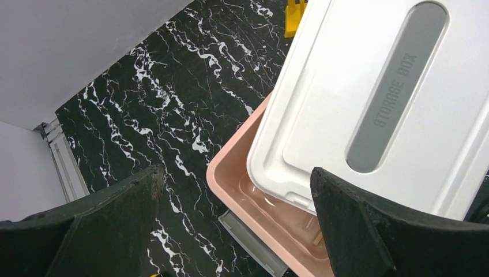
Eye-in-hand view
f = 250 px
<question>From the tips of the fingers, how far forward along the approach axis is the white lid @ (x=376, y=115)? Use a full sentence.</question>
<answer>Measured along the approach axis, the fingertips are short of the white lid @ (x=376, y=115) by 8.6 centimetres.</answer>
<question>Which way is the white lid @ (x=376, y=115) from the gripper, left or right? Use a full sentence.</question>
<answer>Relative to the gripper, the white lid @ (x=376, y=115) is on the right.</answer>
